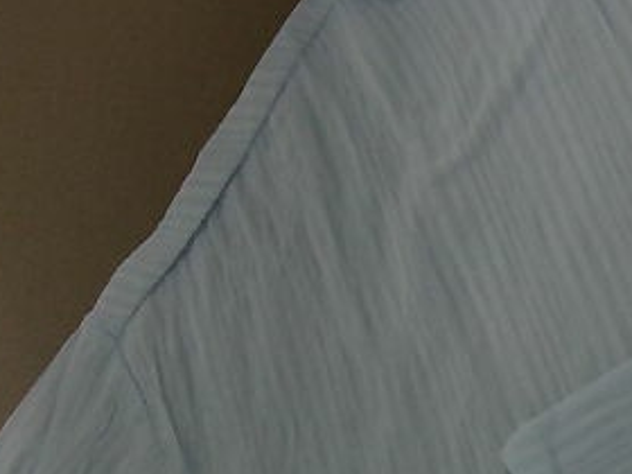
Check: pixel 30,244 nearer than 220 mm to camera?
No.
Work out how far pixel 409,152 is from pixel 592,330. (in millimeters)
82 mm.
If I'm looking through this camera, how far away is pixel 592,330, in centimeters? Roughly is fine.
28 cm.
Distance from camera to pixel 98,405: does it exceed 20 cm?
Yes.
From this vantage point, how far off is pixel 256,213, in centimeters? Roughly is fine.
35 cm.
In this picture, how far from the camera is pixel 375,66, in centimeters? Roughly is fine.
34 cm.
